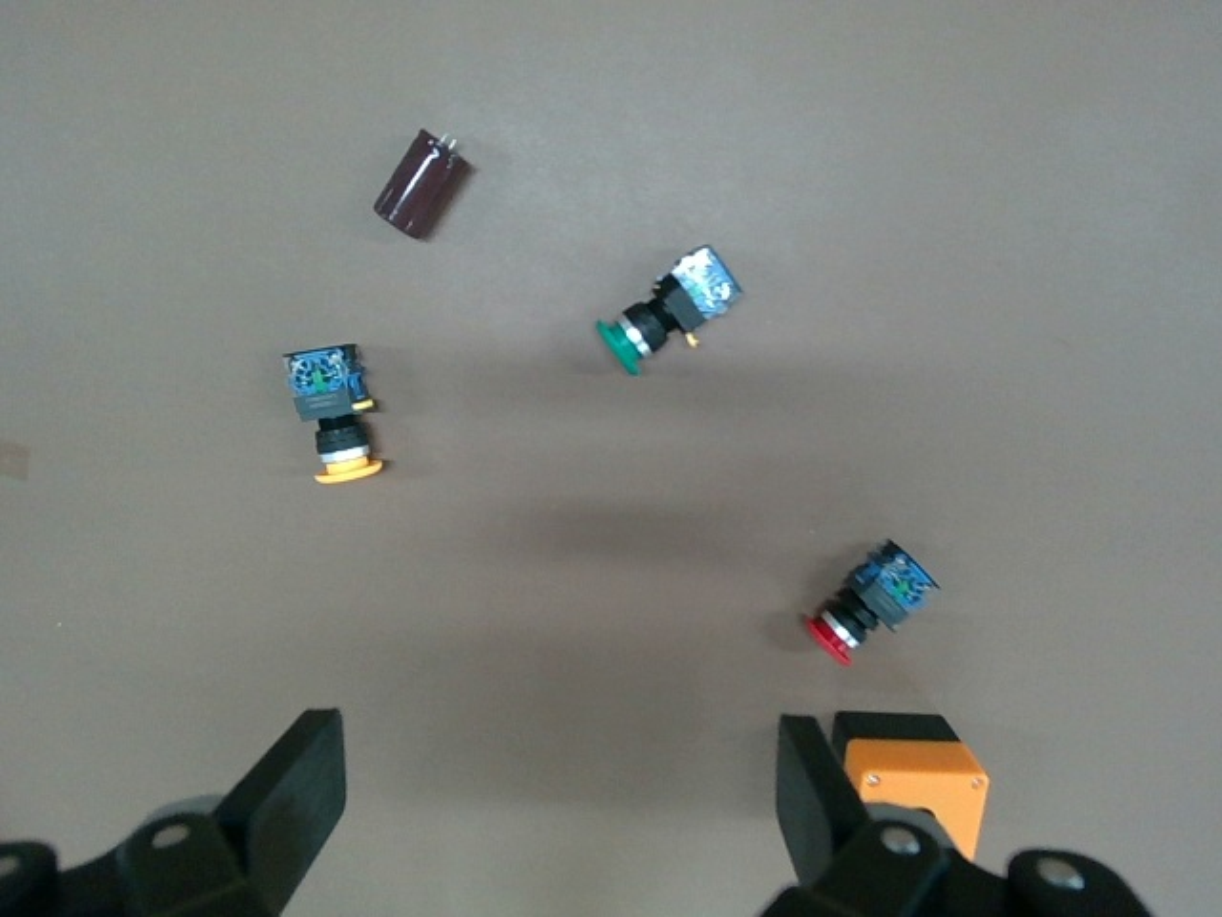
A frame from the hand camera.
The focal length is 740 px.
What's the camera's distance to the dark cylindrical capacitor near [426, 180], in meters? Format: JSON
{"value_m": 0.394}
